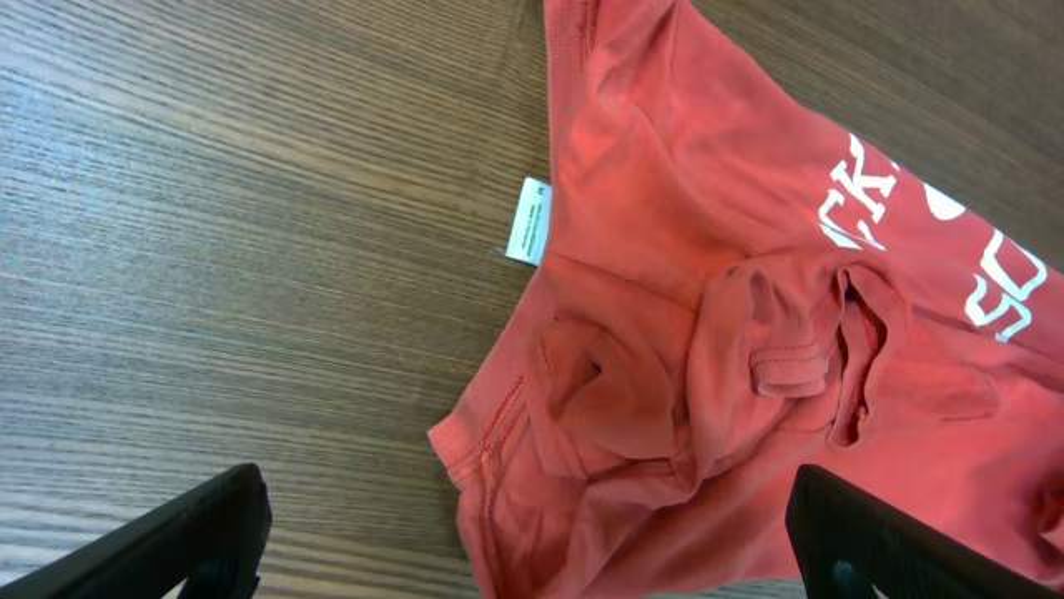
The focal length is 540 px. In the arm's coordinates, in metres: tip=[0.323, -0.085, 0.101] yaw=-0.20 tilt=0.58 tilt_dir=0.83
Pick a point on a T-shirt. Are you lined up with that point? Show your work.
T-shirt: pixel (782, 316)
Where the gripper would land: (433, 398)
Error right in the picture ≈ 0.151 m
Error up in the picture ≈ 0.033 m
Picture right, in the arm's axes = (cos(yaw), sin(yaw)) = (cos(-0.20), sin(-0.20)) = (0.980, -0.199)
Picture up, in the arm's axes = (-sin(yaw), cos(yaw)) = (0.199, 0.980)
Move = error right × picture right + error up × picture up = 0.151 × (0.980, -0.199) + 0.033 × (0.199, 0.980) = (0.155, 0.002) m
Goal = tip + move = (0.323, -0.085) + (0.155, 0.002) = (0.478, -0.083) m
Length of the move = √(0.155² + 0.002²) = 0.155 m
Lined up (within 0.02 m)? 0.155 ≥ 0.02, so no
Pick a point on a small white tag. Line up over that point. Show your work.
Small white tag: pixel (526, 247)
Where the gripper would land: (433, 398)
Error right in the picture ≈ 0.036 m
Error up in the picture ≈ 0.059 m
Picture right, in the arm's axes = (cos(yaw), sin(yaw)) = (cos(-0.20), sin(-0.20)) = (0.980, -0.199)
Picture up, in the arm's axes = (-sin(yaw), cos(yaw)) = (0.199, 0.980)
Move = error right × picture right + error up × picture up = 0.036 × (0.980, -0.199) + 0.059 × (0.199, 0.980) = (0.047, 0.051) m
Goal = tip + move = (0.323, -0.085) + (0.047, 0.051) = (0.370, -0.034) m
Length of the move = √(0.047² + 0.051²) = 0.069 m
Lined up before moving (within 0.02 m)? 0.069 ≥ 0.02, so no
